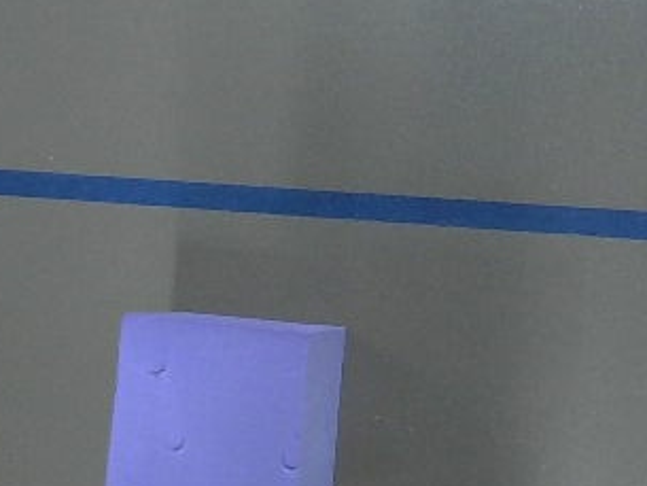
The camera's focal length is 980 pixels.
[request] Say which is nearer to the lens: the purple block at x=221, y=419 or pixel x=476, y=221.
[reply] the purple block at x=221, y=419
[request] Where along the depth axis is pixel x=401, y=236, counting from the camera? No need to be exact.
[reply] 355 millimeters
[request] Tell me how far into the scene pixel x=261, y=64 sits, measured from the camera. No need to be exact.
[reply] 371 millimeters
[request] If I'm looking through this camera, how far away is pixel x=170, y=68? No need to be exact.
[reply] 378 millimeters
